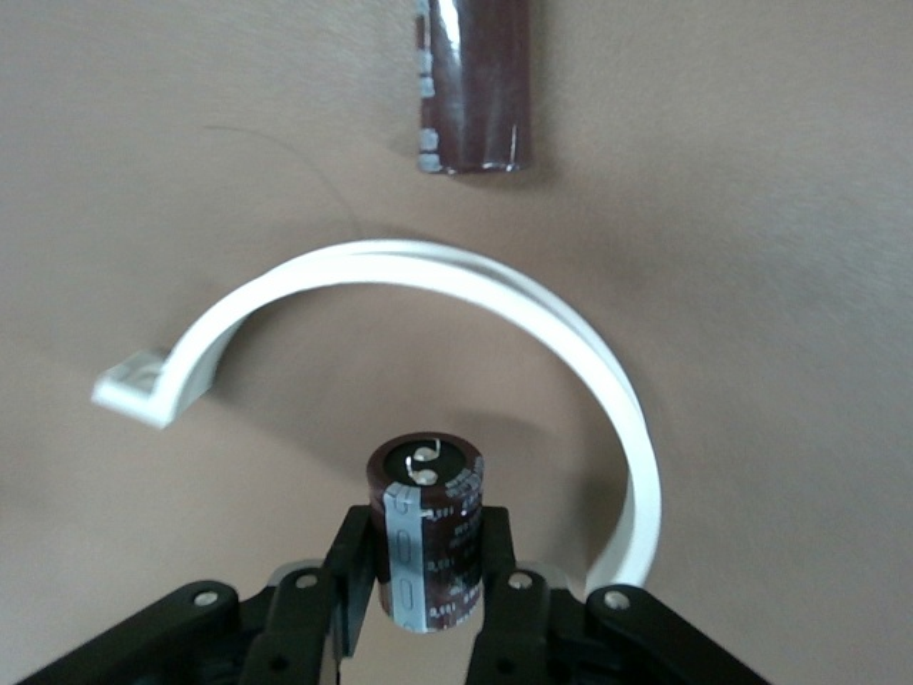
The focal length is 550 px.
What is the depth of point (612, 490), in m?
0.18
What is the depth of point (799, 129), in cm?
13.8
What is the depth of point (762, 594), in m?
0.19
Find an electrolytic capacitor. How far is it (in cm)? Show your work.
Location: (428, 521)
Endpoints: (425, 433), (425, 631)
Size in pixels = 631 - 433 = 198 px
Real size ~ 5.1 cm
Distance = focal length * real size / size in pixels = 550 * 5.1 / 198 = 14.2 cm
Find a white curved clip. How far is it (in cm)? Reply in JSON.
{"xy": [428, 271], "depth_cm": 14.2}
